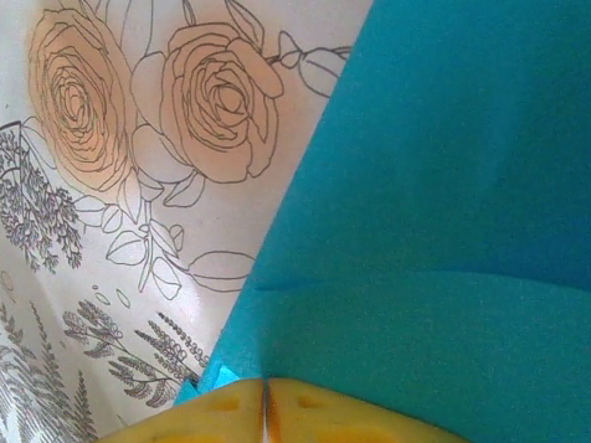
[request] Of the point at (137, 248) and the point at (189, 14), which sits deeper in the scene?
[reply] point at (137, 248)
[request] Between the point at (195, 142) and the point at (144, 258), which is further from where the shot was taken?
[reply] point at (144, 258)
[request] Has the point at (14, 187) got more than 30cm of space between it and the camera?
[reply] nope
[request] Not the pixel distance, the real one: how far is the point at (195, 142) from the point at (40, 294) (centimetres)? Just the number.
[reply] 9.6
[request] Estimate the true distance between the point at (189, 14) and the point at (137, 248). Measure in centimetres. Just the number.
[reply] 5.2
[request] What's the camera's distance to the point at (534, 60) (centimetres)? Just the number.
[reply] 4.8
